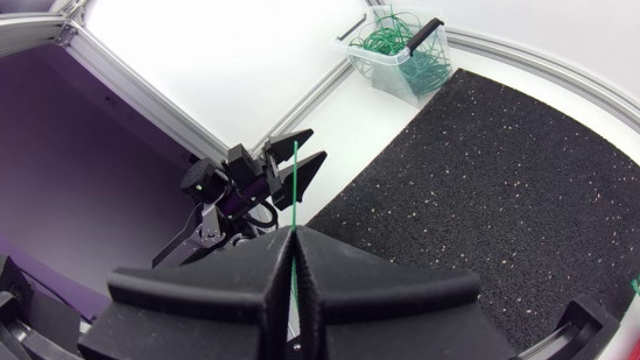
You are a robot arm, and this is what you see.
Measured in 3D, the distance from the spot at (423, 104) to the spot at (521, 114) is 24 cm.
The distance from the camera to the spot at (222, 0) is 57 cm.
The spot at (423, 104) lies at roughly 56 cm from the camera.
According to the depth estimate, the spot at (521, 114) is 40 cm from the camera.
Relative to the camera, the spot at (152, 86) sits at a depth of 59 cm.
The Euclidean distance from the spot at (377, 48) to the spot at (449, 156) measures 31 cm.
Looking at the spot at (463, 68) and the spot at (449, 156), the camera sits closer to the spot at (449, 156).
